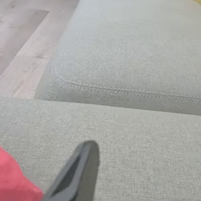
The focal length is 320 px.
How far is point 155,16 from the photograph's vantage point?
3.096 feet

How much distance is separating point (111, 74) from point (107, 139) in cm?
26.7

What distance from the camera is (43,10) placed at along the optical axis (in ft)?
7.861

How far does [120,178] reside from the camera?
0.972 feet

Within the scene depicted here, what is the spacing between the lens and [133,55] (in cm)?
66.6

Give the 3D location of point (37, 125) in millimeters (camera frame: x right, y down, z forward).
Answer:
(-69, 29, 381)

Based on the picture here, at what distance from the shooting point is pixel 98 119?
40.6 centimetres

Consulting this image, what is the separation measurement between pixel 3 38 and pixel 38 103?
1.404 metres

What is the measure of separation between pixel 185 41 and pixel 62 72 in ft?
1.036

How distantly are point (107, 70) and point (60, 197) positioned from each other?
0.543m

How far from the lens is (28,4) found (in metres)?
2.475

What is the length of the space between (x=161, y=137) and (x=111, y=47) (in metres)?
0.364

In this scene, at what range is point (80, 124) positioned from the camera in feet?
1.273

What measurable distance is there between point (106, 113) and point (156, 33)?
424 millimetres

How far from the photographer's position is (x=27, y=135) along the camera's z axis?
35.9 cm

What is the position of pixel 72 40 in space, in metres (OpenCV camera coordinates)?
(-0.059, -0.134, 0.758)

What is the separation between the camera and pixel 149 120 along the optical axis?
1.380 feet

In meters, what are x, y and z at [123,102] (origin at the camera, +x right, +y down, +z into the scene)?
(0.043, 0.004, 0.585)
